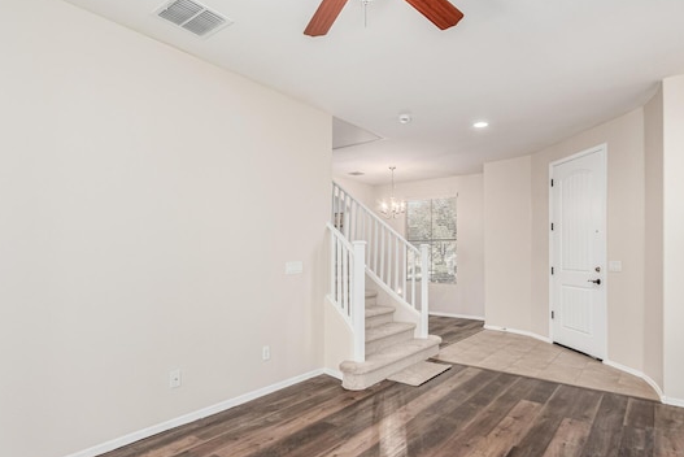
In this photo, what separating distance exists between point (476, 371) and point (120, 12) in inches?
169

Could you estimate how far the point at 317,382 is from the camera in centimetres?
370

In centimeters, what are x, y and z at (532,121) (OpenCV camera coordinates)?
(217, -120, 425)

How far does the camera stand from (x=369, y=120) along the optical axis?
435cm

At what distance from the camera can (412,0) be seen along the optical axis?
5.96 feet

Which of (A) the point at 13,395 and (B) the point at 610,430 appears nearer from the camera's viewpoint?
(A) the point at 13,395

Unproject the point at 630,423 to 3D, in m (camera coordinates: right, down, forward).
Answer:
(2.17, 1.47, 2.67)

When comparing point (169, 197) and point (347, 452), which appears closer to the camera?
point (347, 452)

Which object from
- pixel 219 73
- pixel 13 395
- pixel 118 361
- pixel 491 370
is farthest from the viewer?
pixel 491 370

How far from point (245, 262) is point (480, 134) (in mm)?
3283

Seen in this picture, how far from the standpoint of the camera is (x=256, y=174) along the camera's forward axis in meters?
3.48

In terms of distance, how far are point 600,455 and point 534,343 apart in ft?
9.94

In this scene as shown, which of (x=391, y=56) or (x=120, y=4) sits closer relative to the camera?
(x=120, y=4)

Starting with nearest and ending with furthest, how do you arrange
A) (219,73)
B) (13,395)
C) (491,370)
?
(13,395) → (219,73) → (491,370)

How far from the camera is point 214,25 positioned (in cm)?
265

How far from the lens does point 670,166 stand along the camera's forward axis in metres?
3.07

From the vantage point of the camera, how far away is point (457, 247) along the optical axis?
23.8 feet

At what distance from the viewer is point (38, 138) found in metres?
2.36

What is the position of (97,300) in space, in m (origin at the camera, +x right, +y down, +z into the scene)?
(-1.55, 0.47, 2.51)

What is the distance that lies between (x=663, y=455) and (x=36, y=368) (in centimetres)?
385

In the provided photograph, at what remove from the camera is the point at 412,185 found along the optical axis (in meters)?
7.94

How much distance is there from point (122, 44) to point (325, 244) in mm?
2351

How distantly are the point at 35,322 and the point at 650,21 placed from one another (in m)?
4.19
